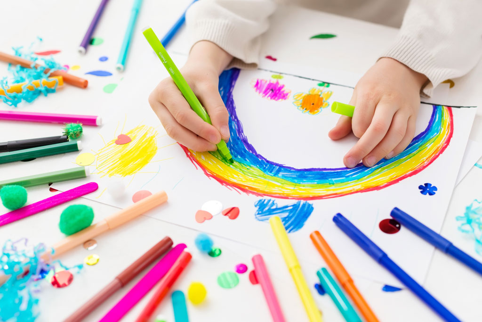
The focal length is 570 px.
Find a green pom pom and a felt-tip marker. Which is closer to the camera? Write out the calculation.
Green pom pom: at (76, 218), depth ≈ 39.7 cm
Felt-tip marker: at (182, 85), depth ≈ 46.3 cm
Compare the depths: 39.7 < 46.3
Closer: green pom pom
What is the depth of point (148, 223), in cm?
41.3
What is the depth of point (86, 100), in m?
0.520
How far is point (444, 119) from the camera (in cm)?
48.3
